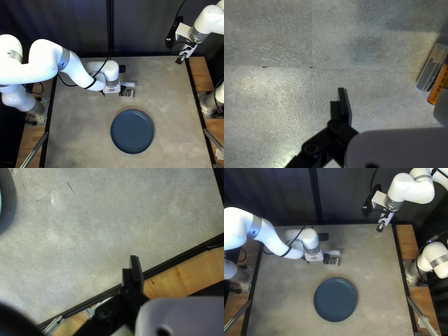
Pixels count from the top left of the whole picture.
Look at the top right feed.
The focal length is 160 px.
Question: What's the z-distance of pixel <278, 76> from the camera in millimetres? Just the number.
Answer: 189

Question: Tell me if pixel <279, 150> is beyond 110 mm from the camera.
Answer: Yep

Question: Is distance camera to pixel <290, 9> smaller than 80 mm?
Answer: Nope

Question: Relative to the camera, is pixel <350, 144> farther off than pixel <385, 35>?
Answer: Nope

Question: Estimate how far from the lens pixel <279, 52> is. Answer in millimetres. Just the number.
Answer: 175

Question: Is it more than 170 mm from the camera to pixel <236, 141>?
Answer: Yep

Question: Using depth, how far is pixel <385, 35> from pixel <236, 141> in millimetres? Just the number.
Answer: 251

